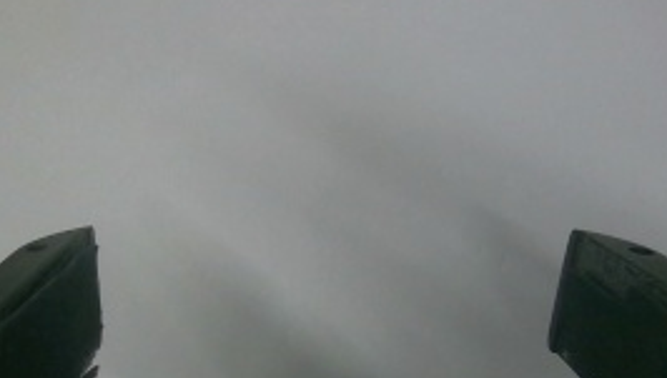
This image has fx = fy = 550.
The point at (530, 289) is how far from the camera?
Estimated at 0.147 m.
What depth would a depth sensor at the camera report for the point at (470, 236)?
Its depth is about 0.154 m.
closer one? the point at (66, 51) / the point at (420, 201)
I'd say the point at (420, 201).
Which of these is closer to the viewer: the point at (447, 376) or the point at (317, 18)?
Pretty sure it's the point at (447, 376).
Depth reading at the point at (199, 294)?
I'd estimate 0.150 m.
Find the real distance, not the image one, between the point at (66, 51) and the point at (530, 289).
Close to 0.172 m.
Please determine how far apart the point at (420, 201) and the point at (317, 18) are.
It comes to 0.076 m.
